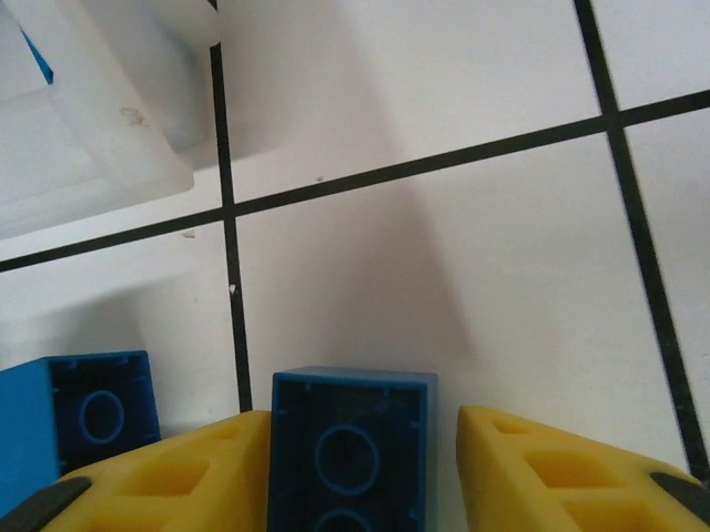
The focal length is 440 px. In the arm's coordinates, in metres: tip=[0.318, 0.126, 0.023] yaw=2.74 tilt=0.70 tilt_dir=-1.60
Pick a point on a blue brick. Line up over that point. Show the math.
Blue brick: pixel (350, 421)
Where the gripper would land: (364, 432)
Offset right in the image ≈ -0.002 m
Offset up in the image ≈ 0.002 m
Image right, in the arm's axes = (cos(yaw), sin(yaw)) = (cos(2.74), sin(2.74)) = (-0.920, 0.391)
Image up, in the arm's axes = (-sin(yaw), cos(yaw)) = (-0.391, -0.920)
Move = offset right * image right + offset up * image up = -0.002 * (-0.920, 0.391) + 0.002 * (-0.391, -0.920) = (0.001, -0.003) m
Target = tip + move = (0.318, 0.126) + (0.001, -0.003) = (0.319, 0.123) m
Distance to move = sqrt(0.001^2 + (-0.003)^2) = 0.003 m
Already lined up (within 0.02 m)? 0.003 < 0.02, so yes
